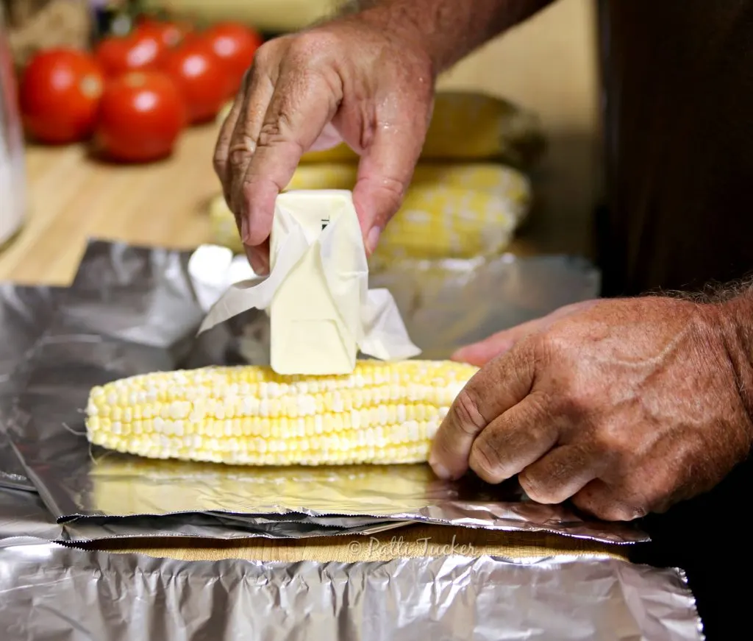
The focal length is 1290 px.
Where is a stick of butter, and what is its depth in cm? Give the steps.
Location: (314, 291)
Opposite edges: (271, 232), (379, 358)
Size in the image = √((379 − 271)² + (358 − 232)²) = 166 px
Actual size ≈ 7.4 cm
Depth = focal length × actual size / size in the image = 1290 × 7.4 / 166 = 57.5 cm
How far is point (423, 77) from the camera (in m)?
0.64
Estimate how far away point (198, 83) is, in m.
0.92
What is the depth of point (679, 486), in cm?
52.5
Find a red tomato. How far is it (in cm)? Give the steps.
Location: (60, 96)
Opposite edges: (51, 142), (68, 49)
Size in the image = √((68 − 51)² + (142 − 49)²) = 95 px
Actual size ≈ 6.4 cm
Depth = focal length × actual size / size in the image = 1290 × 6.4 / 95 = 86.9 cm
